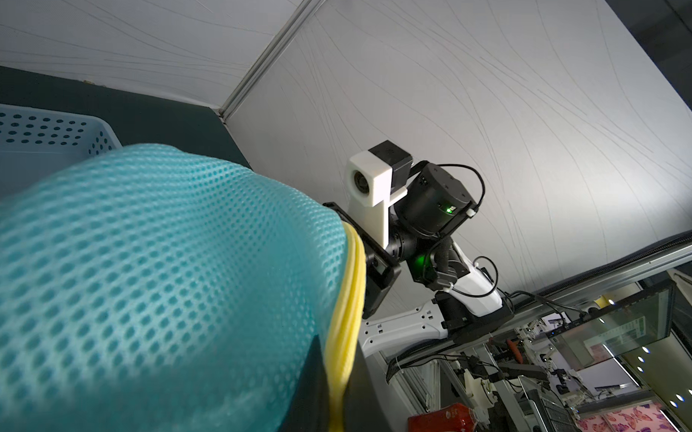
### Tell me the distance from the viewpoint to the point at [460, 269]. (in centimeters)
33.4cm

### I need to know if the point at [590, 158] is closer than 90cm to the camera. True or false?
True

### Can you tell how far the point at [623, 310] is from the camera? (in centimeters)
49.6cm

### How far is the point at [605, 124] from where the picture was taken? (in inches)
22.9in

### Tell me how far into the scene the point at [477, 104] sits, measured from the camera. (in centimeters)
65.3cm

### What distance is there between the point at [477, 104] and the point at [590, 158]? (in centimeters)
27.1cm

